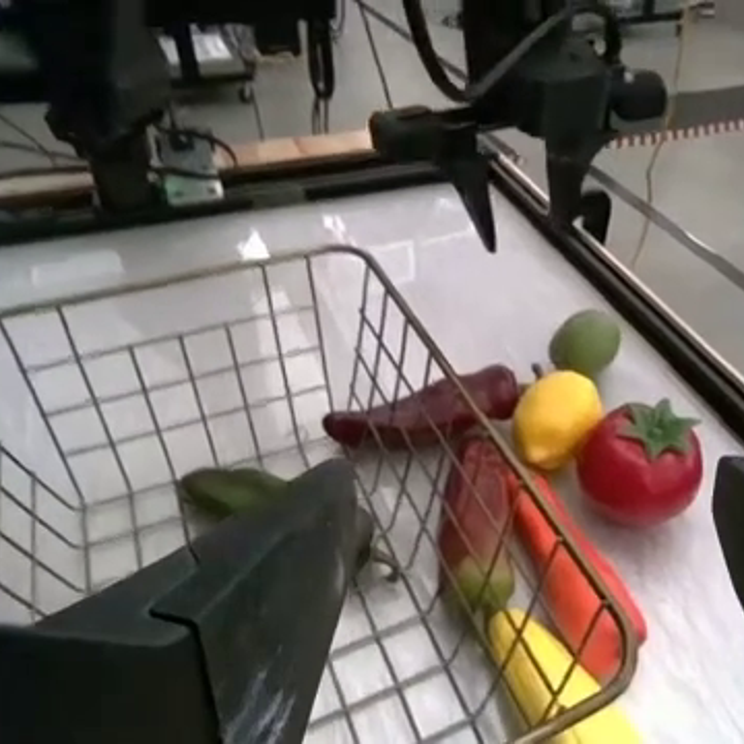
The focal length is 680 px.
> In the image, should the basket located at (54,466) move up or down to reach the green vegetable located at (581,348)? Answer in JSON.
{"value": "up"}
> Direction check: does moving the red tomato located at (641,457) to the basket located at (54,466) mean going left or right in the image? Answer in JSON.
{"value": "left"}
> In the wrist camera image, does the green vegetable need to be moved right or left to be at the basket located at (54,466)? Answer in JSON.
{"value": "left"}
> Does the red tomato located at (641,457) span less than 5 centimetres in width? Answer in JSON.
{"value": false}
